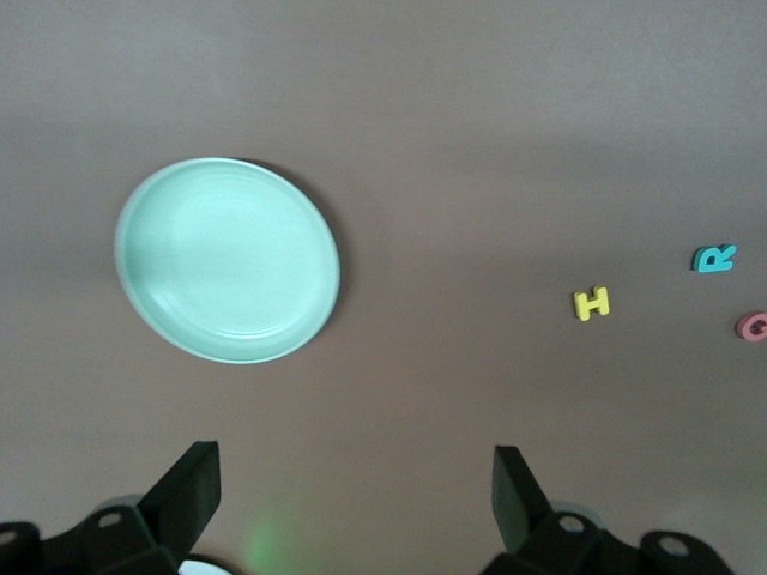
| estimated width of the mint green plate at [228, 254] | 8 in. |
